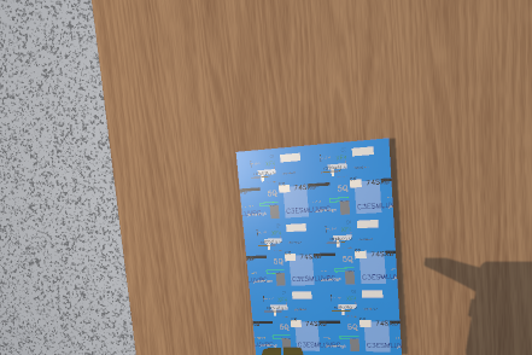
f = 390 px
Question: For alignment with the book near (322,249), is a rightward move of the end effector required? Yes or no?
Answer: yes

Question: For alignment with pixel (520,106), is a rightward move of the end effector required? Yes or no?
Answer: yes

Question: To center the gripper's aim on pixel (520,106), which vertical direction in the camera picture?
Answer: up

